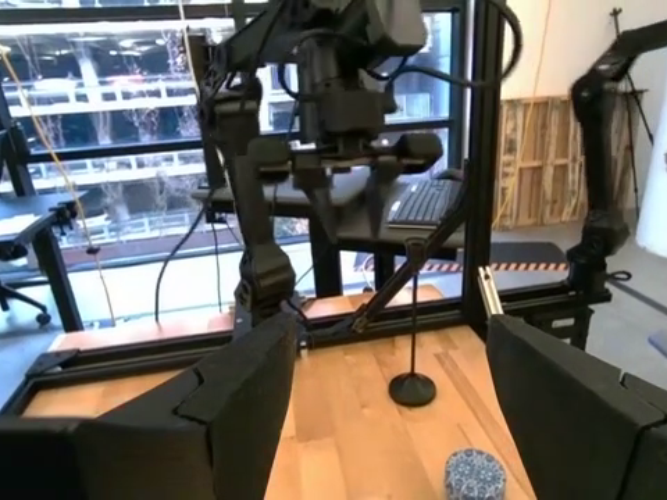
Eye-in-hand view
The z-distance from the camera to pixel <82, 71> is 3089 millimetres.
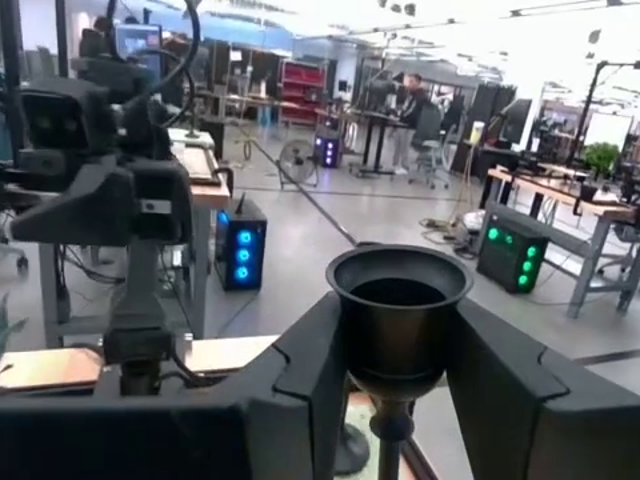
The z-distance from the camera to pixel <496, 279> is 3462 millimetres.
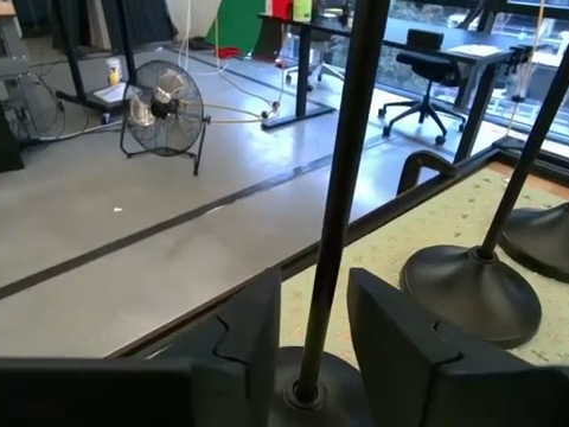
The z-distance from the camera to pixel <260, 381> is 69 millimetres.
